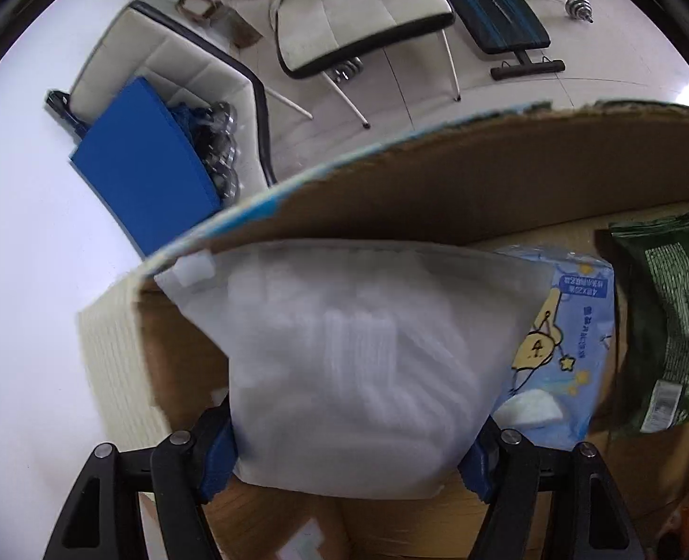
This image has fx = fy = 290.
quick q: the frosted white zip pouch at (355, 357) under 10 centimeters from the cam? Yes
Give the depth of the spot at pixel (281, 306) relative to the camera. Use cm. Just the number. 8.0
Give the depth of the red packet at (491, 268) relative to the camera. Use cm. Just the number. Red packet not found
The spot at pixel (378, 295) is how far from the camera? Use cm. Just the number. 7.9
